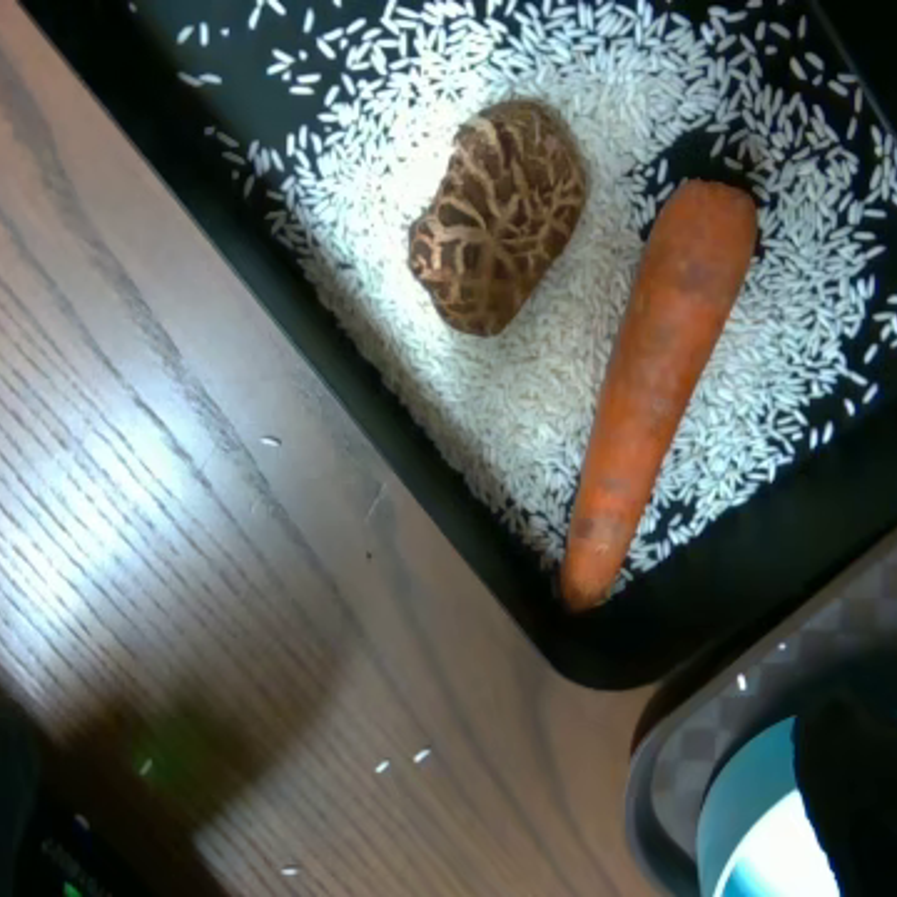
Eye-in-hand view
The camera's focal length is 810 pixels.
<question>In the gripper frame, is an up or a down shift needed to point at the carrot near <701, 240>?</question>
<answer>up</answer>
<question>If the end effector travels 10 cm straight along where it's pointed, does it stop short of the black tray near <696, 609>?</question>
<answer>yep</answer>
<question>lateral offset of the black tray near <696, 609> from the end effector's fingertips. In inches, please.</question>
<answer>3.6 in to the right</answer>
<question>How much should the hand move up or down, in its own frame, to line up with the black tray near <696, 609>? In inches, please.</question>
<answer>3.5 in down</answer>
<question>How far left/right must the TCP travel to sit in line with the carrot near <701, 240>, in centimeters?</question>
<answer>7.8 cm to the right</answer>
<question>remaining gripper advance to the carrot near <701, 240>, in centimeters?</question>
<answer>15.3 cm</answer>
